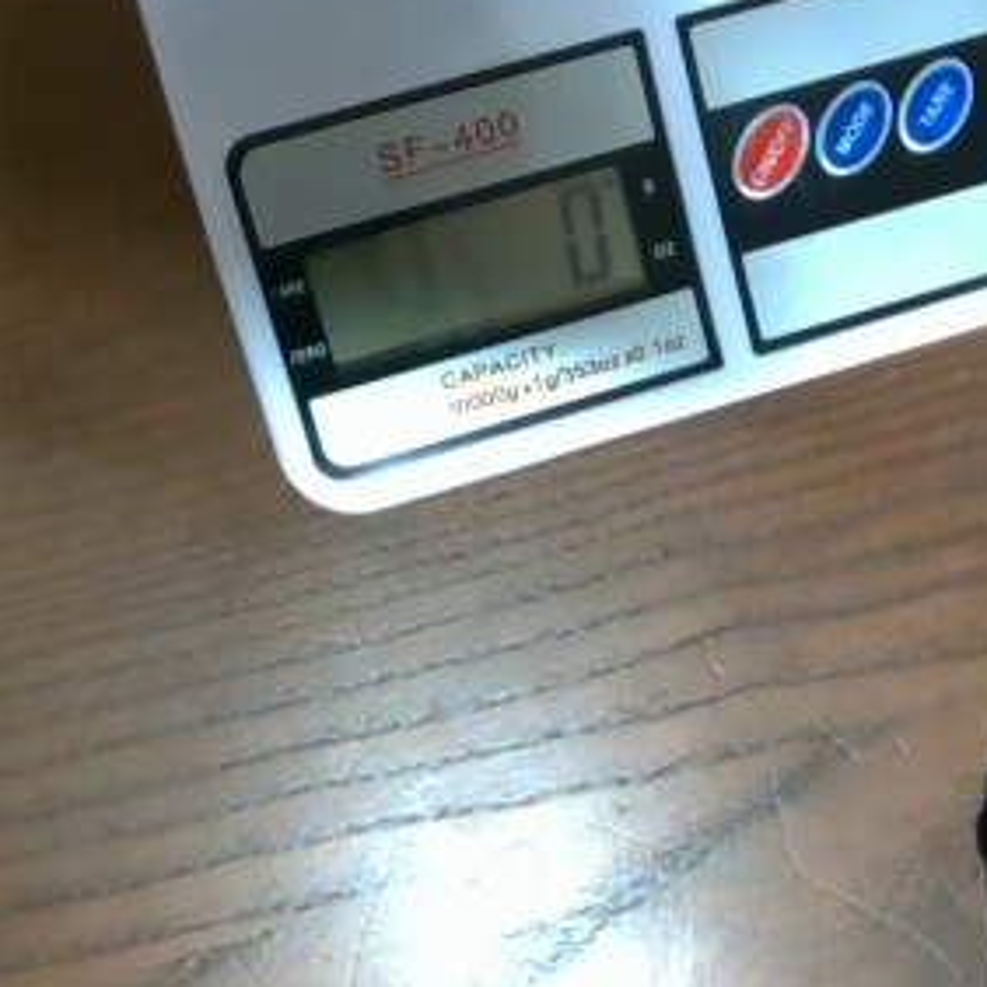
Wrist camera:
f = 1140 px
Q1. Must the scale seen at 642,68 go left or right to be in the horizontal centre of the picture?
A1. left

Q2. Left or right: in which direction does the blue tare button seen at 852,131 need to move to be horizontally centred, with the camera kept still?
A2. left

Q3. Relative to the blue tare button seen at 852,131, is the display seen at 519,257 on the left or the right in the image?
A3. left

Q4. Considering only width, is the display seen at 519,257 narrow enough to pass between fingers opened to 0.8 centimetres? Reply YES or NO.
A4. NO

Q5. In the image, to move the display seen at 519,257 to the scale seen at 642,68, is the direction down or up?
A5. up

